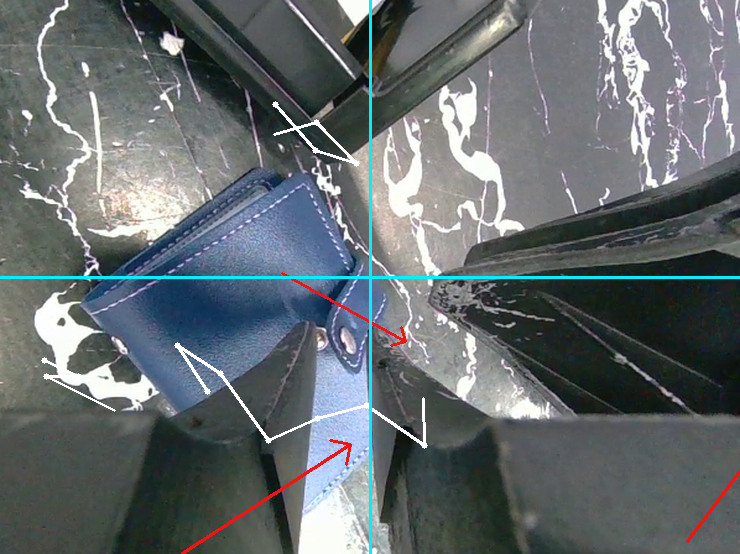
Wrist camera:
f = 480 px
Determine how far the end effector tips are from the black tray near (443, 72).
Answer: It's 8.0 cm.
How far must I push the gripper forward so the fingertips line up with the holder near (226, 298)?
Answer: It's 0.7 cm.
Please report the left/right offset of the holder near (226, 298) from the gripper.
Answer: 3.4 cm left or so.
